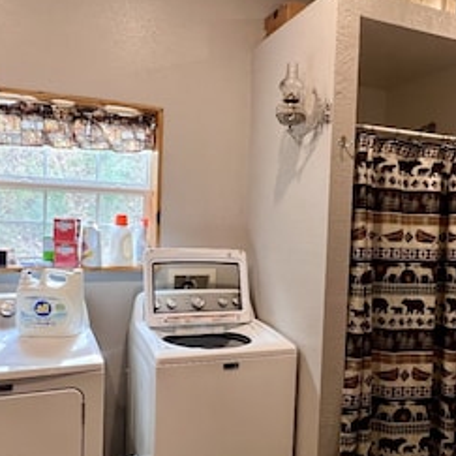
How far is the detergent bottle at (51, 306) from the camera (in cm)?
195.9
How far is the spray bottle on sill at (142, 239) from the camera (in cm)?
252.0
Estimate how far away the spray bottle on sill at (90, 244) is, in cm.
243.0
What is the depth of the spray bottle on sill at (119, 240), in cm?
247.9
